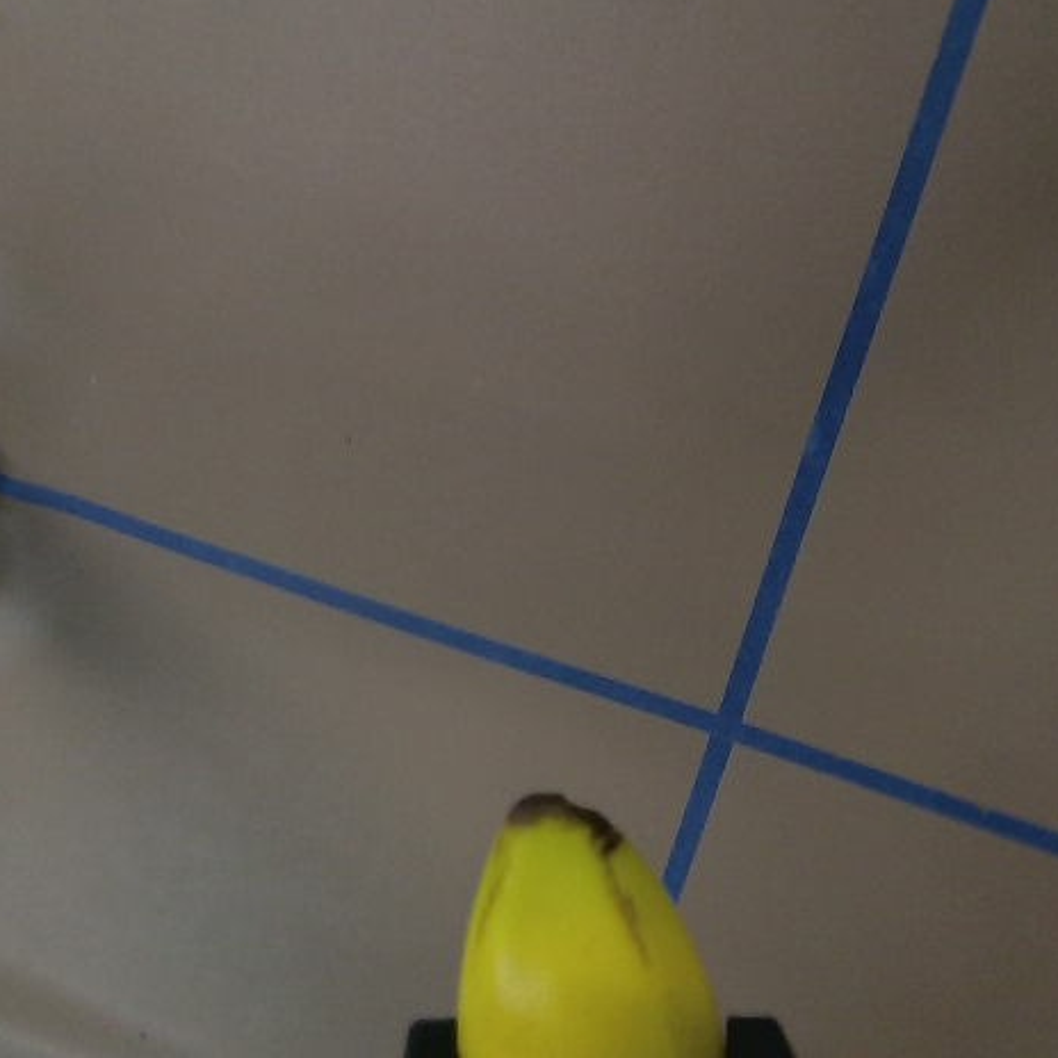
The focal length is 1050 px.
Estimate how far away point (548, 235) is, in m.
0.401
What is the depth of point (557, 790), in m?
0.468
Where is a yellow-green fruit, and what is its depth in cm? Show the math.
Location: (582, 965)
Edges: (470, 925), (682, 925)
Size in the image = 682 - 470 = 212 px
True size ~ 3.0 cm
Distance = focal length * true size / size in the image = 1050 * 3.0 / 212 = 14.9 cm
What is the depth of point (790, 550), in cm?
40.8
